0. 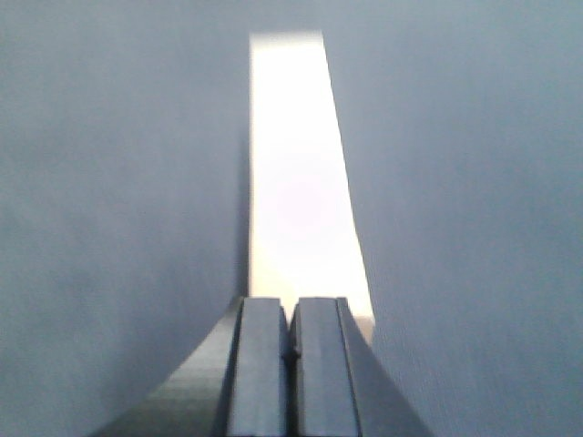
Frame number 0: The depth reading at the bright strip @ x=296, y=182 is 21.1 centimeters.
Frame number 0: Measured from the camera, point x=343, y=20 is 69.0 centimeters away.
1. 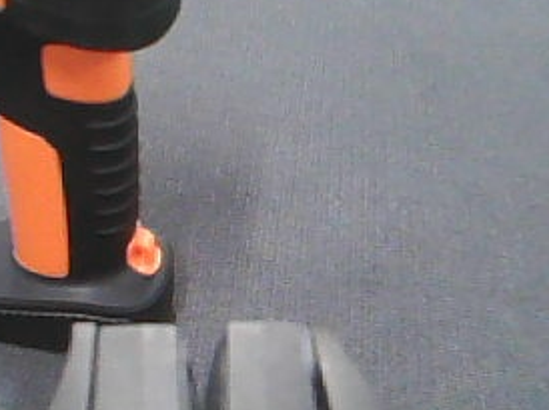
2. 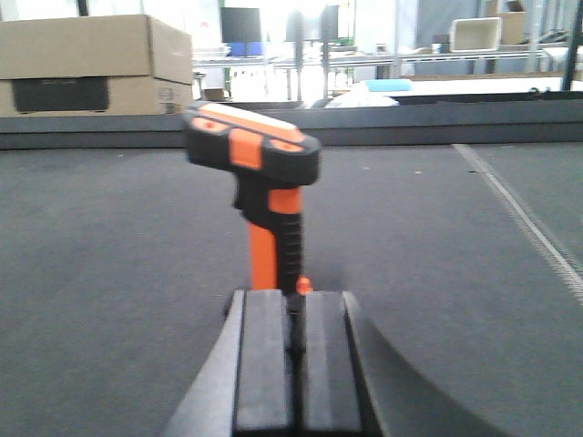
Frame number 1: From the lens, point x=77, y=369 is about 10.0 centimeters away.
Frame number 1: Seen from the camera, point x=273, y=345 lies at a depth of 10.5 centimeters.
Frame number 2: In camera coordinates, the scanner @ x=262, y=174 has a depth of 29.9 centimeters.
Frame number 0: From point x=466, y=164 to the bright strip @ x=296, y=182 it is 33.2 centimeters.
